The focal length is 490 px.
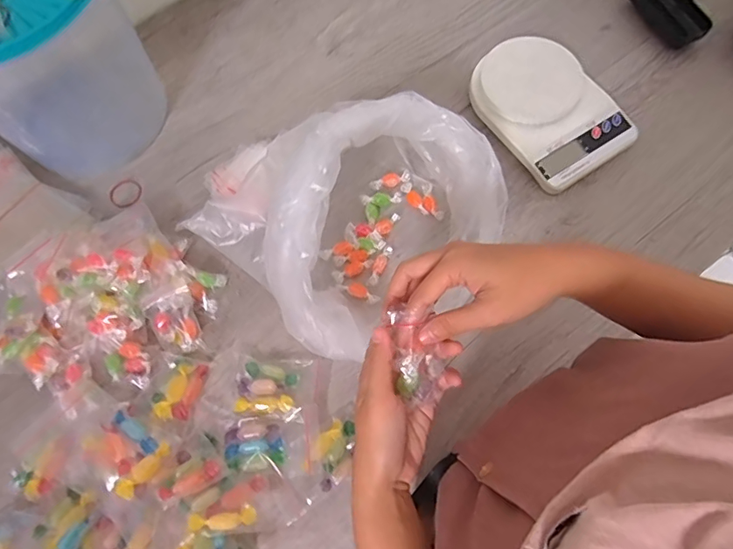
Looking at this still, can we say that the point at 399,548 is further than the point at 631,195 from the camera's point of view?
No

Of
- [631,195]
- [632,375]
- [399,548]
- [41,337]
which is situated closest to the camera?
[632,375]

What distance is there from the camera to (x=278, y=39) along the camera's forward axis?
2.095 feet

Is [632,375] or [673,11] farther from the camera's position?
[673,11]

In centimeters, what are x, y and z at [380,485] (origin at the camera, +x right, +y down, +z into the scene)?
(0.9, 13.8, 31.8)

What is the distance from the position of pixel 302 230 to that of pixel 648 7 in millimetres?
553

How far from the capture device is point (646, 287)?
0.306m

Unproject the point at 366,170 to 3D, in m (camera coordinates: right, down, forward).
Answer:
(0.000, -0.119, 0.555)

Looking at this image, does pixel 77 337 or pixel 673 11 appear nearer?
pixel 77 337

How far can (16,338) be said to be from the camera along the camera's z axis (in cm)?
45.4

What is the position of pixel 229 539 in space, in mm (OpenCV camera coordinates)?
(-114, 220, 403)

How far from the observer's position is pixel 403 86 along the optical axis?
60.0cm

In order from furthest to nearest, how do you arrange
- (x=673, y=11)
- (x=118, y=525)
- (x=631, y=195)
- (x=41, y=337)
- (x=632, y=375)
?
(x=673, y=11)
(x=631, y=195)
(x=41, y=337)
(x=118, y=525)
(x=632, y=375)

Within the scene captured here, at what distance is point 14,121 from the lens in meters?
0.483

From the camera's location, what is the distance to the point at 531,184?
1.766 ft

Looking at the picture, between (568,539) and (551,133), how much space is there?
1.502 ft

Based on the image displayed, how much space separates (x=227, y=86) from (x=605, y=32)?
1.591ft

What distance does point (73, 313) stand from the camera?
0.480 m

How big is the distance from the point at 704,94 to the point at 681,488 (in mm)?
560

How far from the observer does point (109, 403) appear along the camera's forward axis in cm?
46.0

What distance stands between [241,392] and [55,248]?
0.227m

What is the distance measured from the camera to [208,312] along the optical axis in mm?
496

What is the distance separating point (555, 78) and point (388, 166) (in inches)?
8.47
